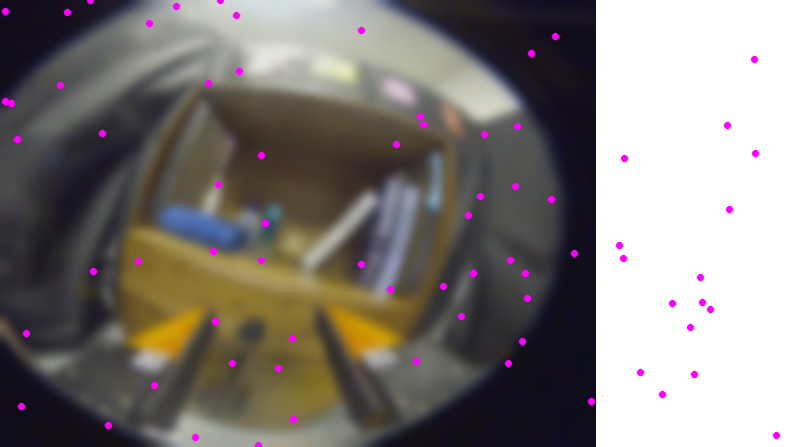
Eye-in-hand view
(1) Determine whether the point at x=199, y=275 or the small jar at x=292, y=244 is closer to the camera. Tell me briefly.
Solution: The point at x=199, y=275.
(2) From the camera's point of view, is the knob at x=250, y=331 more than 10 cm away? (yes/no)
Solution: Yes
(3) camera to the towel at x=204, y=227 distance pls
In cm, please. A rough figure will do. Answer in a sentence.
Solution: It's 33 cm away.
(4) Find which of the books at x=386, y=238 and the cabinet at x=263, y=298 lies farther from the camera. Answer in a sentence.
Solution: The books are deeper.
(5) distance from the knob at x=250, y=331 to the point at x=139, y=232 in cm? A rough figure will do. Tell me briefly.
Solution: Close to 27 cm.
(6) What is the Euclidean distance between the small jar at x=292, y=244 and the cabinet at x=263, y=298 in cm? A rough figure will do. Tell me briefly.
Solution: Around 25 cm, point to point.
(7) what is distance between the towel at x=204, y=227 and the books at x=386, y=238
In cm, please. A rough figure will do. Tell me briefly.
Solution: roughly 35 cm
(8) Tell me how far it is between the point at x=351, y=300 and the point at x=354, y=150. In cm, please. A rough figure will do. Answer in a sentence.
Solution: I get 43 cm.
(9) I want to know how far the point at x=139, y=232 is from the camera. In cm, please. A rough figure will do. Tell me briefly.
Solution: Roughly 28 cm.
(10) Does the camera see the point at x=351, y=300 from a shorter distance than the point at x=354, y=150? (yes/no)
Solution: Yes
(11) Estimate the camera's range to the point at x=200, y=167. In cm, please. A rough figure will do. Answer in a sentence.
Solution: It's roughly 47 cm from the lens.
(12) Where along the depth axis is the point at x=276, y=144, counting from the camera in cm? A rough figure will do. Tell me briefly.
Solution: Approximately 58 cm.
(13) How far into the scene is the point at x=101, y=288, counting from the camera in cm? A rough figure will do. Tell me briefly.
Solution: About 51 cm.
